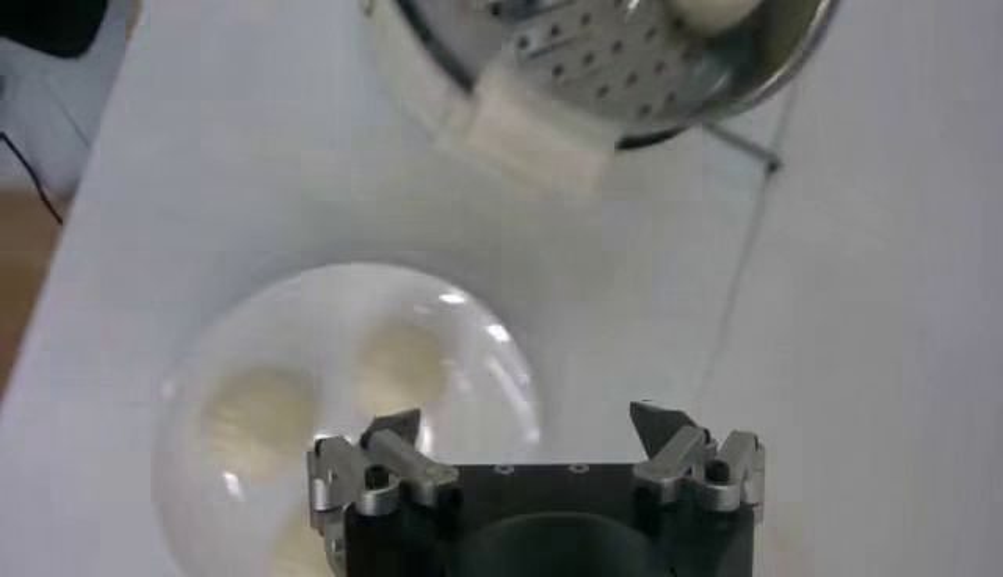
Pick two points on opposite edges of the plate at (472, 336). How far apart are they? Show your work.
Actual size ≈ 29.3 cm
Edges: (153, 484), (501, 324)
Apparent size = √((501 - 153)² + (484 - 324)²) = 383 px
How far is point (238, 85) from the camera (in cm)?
39.9
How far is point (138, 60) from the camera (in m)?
0.38
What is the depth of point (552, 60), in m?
0.33
